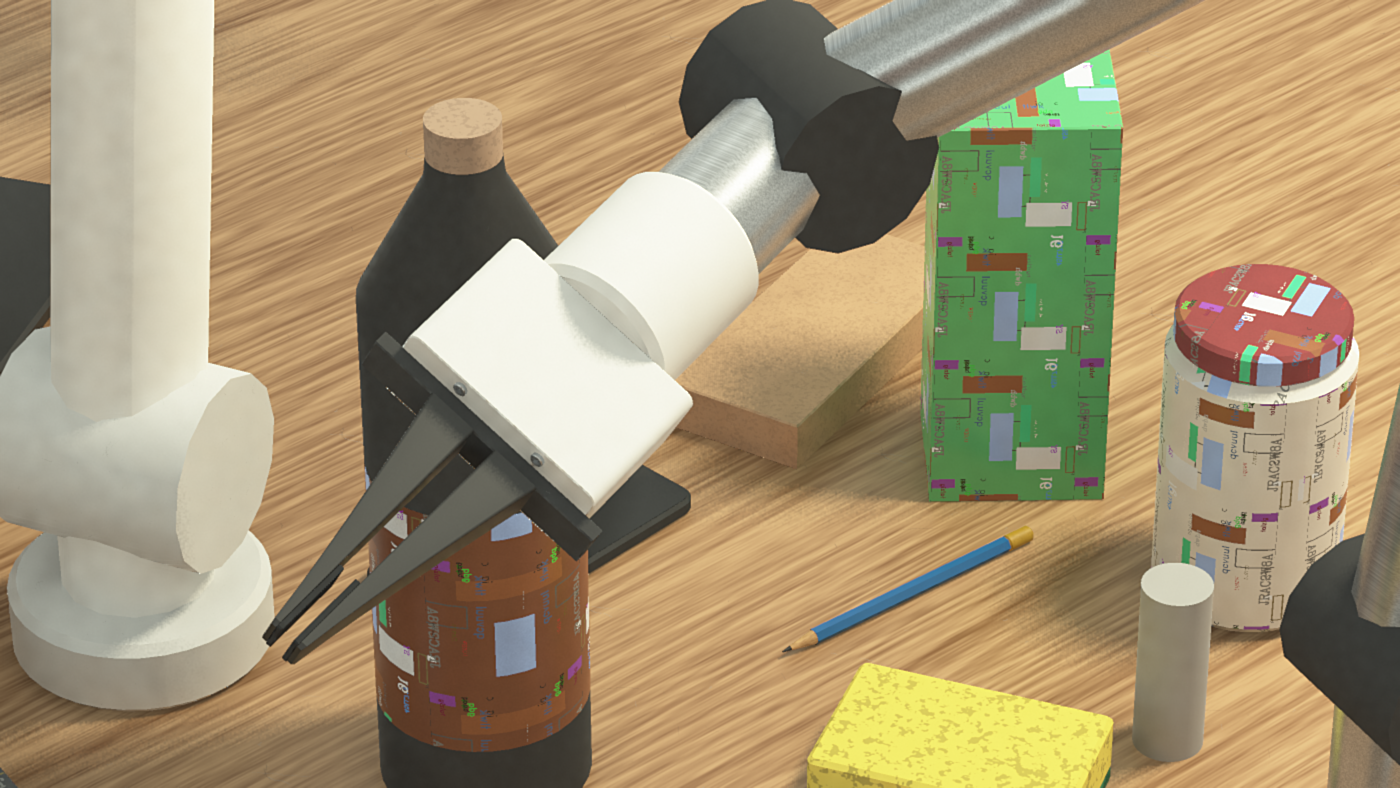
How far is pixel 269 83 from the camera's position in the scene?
8.096 feet

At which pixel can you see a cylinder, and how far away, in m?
(1172, 661), 1.979 m

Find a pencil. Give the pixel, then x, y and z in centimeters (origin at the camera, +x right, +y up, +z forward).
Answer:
(914, 588), at (9.3, -8.4, 209.9)

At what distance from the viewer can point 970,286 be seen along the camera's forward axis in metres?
2.10

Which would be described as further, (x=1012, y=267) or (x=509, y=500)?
(x=1012, y=267)

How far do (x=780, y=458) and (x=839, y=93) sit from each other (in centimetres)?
55.6

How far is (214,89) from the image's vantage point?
8.080ft

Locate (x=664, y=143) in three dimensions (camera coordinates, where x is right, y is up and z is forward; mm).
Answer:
(-18, 125, 2417)

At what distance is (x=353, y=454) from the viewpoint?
7.201 feet

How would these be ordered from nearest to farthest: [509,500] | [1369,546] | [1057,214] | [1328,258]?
[509,500]
[1369,546]
[1057,214]
[1328,258]

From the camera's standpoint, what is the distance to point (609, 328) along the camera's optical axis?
62.96 inches

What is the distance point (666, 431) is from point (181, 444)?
43.0 cm

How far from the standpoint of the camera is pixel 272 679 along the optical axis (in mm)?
2057

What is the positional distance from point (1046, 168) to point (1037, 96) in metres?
0.03

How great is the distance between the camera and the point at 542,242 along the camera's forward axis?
1.86 meters

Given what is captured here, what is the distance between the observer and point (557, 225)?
2355 mm

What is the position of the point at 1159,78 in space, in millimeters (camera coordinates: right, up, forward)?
(234, 161, 2468)

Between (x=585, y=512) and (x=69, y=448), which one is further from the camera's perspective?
(x=69, y=448)

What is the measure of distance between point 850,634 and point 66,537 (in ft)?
1.11
